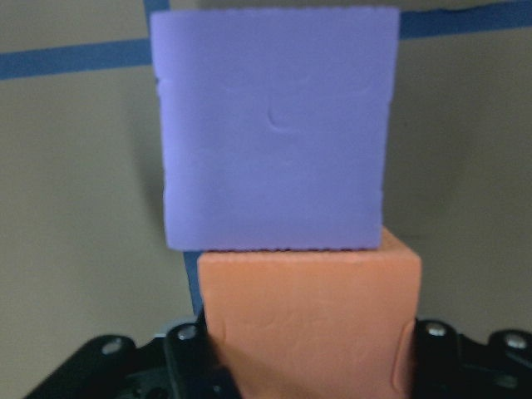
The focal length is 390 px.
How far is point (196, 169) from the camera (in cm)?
9.9
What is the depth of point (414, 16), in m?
0.147
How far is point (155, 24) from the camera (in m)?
0.090
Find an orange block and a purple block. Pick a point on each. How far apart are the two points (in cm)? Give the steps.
Orange block: pixel (307, 320), depth ≈ 10.4 cm
Purple block: pixel (273, 125), depth ≈ 9.6 cm
Difference in the image plane ≈ 5.1 cm
Depth difference = 10.4 − 9.6 = 0.8 cm
Total distance = √(difference in the image plane² + depth difference²) = √(5.1² + 0.8²) = 5.2 cm
